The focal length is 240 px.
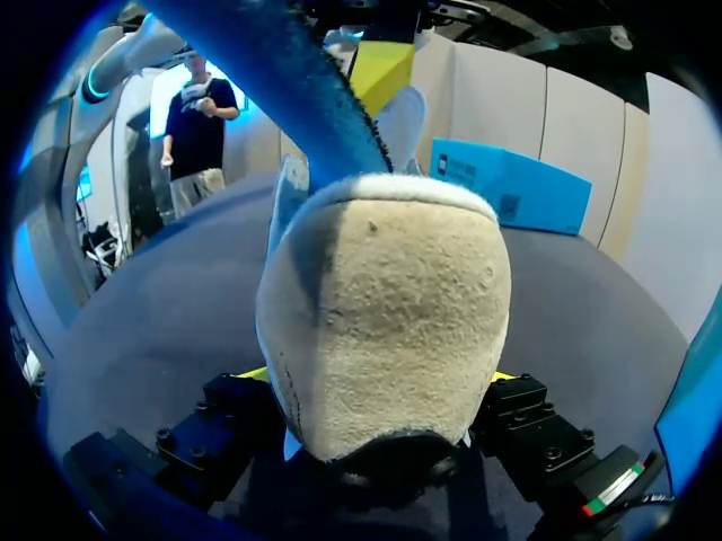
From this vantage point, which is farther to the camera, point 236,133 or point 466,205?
point 236,133

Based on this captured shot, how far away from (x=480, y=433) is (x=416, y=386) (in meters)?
0.050

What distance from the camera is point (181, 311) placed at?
0.165 metres

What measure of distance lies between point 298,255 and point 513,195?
42.9 cm

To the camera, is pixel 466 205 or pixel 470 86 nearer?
pixel 466 205

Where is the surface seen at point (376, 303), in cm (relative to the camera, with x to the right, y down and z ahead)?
(0.0, 0.6, 5.0)

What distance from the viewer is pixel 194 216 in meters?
0.379

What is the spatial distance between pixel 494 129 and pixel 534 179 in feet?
5.467

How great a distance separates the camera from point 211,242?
28.0 cm

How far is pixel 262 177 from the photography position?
2.262ft

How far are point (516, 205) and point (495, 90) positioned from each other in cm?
179.1

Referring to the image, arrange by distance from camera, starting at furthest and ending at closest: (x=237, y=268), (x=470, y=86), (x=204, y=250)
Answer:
(x=470, y=86) → (x=204, y=250) → (x=237, y=268)

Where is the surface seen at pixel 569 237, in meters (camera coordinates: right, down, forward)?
(0.441, -0.092, 0.408)

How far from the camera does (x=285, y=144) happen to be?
5.340 feet

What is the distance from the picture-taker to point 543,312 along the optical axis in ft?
0.638

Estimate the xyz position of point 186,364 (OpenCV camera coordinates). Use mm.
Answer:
(-138, 64, 123)

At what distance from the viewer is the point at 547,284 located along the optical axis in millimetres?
238

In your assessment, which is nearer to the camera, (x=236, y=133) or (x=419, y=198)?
(x=419, y=198)

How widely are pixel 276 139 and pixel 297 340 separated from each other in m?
2.121

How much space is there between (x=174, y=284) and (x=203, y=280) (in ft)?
0.142

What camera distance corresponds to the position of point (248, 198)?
0.466 metres

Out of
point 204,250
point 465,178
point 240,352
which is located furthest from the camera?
point 465,178

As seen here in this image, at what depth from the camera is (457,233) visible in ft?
0.163
